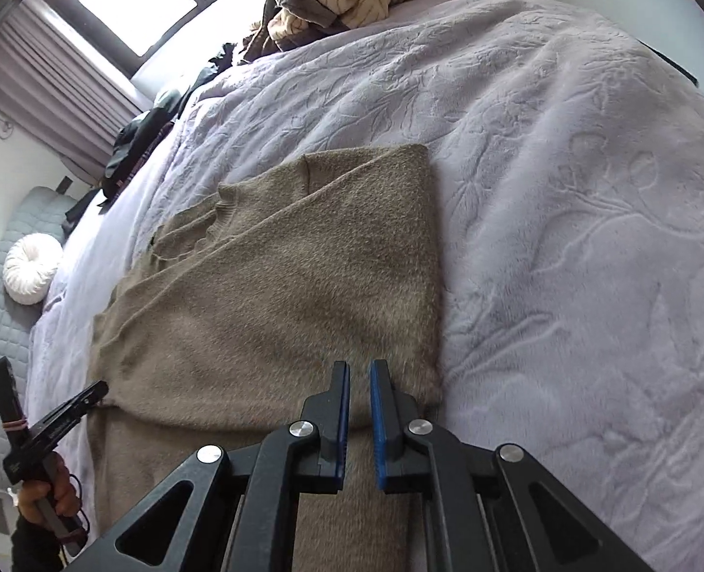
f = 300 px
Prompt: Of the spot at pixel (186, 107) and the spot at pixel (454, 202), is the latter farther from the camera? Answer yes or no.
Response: No.

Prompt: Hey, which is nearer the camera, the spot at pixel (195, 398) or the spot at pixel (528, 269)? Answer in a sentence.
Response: Of the spot at pixel (528, 269) and the spot at pixel (195, 398), the one nearer the lens is the spot at pixel (528, 269).

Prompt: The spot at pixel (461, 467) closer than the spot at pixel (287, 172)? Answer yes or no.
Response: Yes.

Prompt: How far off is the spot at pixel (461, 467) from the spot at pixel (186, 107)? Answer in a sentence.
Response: Taking depth into account, the spot at pixel (186, 107) and the spot at pixel (461, 467) are 34.0 inches apart.

